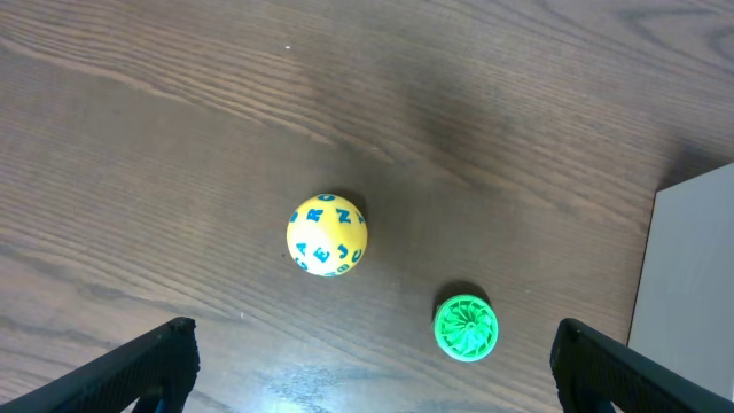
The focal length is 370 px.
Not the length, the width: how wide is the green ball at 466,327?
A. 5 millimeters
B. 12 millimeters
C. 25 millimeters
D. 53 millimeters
D
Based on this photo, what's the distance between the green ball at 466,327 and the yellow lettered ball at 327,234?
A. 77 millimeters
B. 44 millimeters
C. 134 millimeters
C
